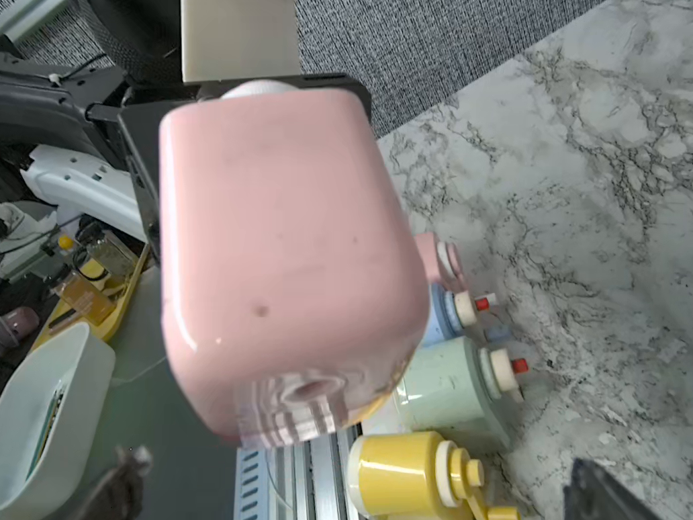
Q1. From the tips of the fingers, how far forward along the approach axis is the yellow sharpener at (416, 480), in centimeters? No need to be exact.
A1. 12

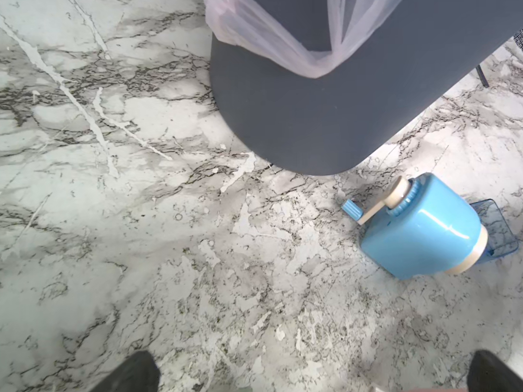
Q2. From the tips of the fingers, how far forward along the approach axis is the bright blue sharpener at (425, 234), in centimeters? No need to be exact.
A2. 13

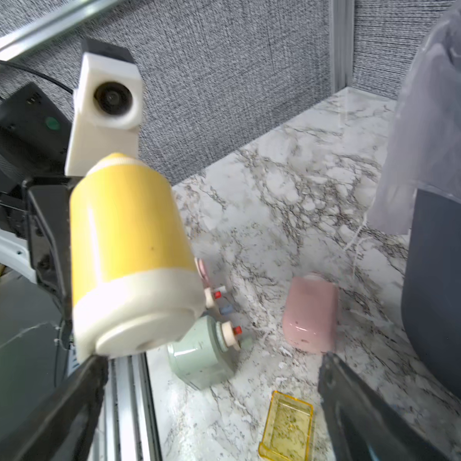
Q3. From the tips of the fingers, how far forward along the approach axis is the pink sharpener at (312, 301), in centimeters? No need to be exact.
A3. 16

